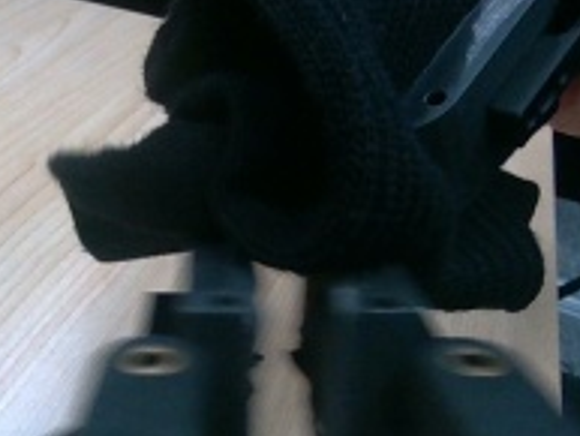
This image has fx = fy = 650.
Depth-wise, of the spot at (419, 398) and the spot at (19, 254), the nearer is the spot at (419, 398).
From where the picture was taken, the spot at (82, 371) is about 9 inches away.
From the spot at (317, 302) to the spot at (452, 160) it is 1 inch.
The spot at (335, 221) and the spot at (575, 34) are 2 inches apart.
The z-distance from the camera to the spot at (317, 302) is 4 inches.
From where the picture was taken, the spot at (575, 34) is about 4 inches away.
